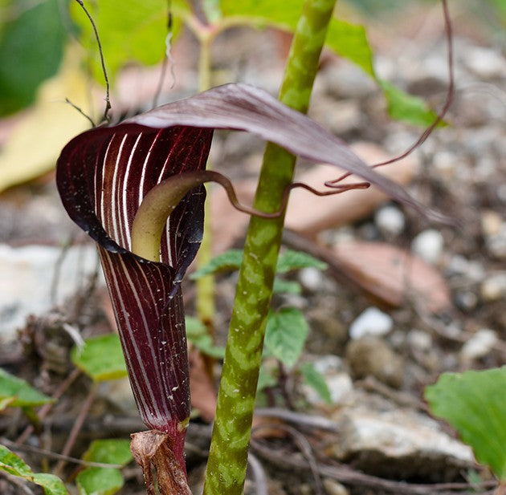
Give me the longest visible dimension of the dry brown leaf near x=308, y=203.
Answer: That's around 111 millimetres.
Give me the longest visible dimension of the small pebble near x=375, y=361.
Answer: That's around 28 millimetres.
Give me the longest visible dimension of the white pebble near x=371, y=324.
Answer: That's around 20 millimetres.
